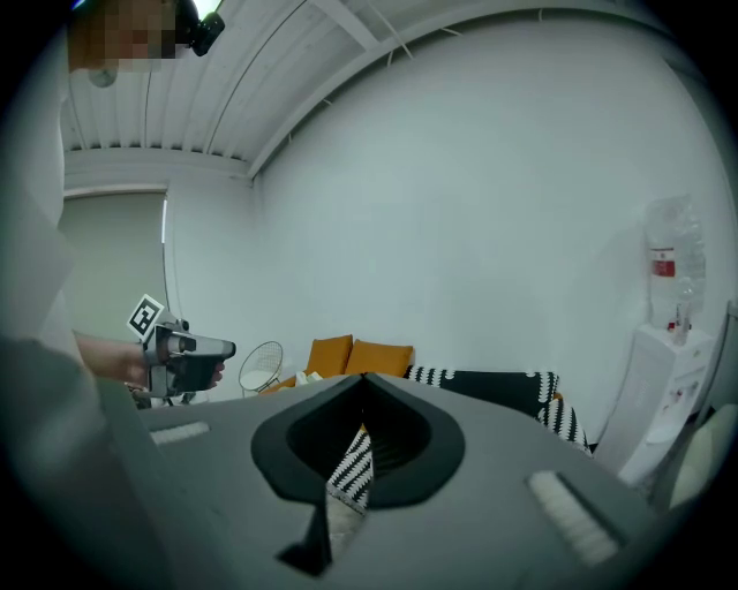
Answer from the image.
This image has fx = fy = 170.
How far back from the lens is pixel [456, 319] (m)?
0.944 meters.

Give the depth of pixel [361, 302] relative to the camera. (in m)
1.322 meters.

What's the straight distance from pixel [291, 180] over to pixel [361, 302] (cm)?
157.6 centimeters.

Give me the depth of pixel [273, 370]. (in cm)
196.0 centimeters.

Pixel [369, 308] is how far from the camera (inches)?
50.6 inches.

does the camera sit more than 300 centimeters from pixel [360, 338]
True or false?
False.

